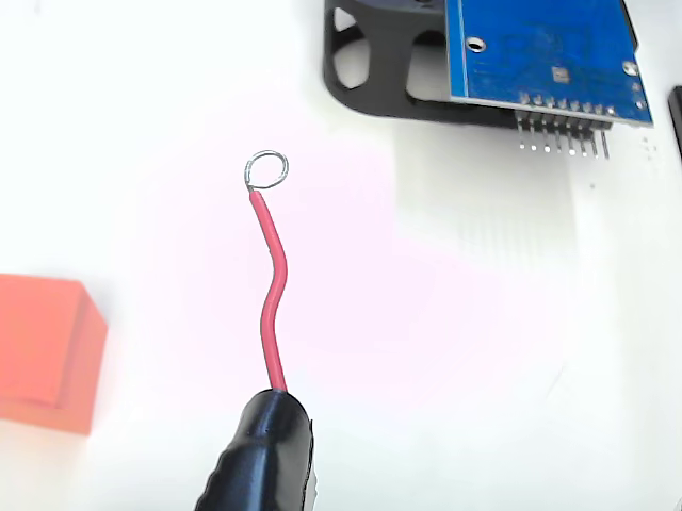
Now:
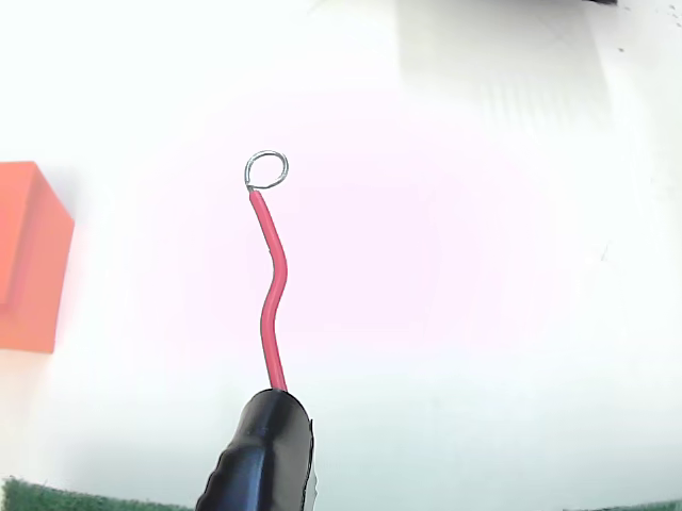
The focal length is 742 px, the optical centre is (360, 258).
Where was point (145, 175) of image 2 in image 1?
[171, 288]
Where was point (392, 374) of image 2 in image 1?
[375, 471]
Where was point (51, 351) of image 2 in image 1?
[88, 434]
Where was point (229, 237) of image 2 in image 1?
[243, 350]
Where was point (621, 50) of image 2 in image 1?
[593, 187]
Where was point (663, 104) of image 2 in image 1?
[625, 239]
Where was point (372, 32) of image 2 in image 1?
[372, 167]
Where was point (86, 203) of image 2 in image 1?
[119, 309]
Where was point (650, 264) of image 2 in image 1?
[598, 385]
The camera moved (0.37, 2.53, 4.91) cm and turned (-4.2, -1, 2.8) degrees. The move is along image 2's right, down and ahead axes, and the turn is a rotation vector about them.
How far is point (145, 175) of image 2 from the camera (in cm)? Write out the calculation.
In image 1: (171, 288)
Lens distortion: too large to triangulate
Depth by eye ≈ 26.3 cm
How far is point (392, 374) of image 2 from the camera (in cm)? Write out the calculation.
In image 1: (375, 471)
Lens distortion: too large to triangulate
Depth by eye ≈ 23.0 cm
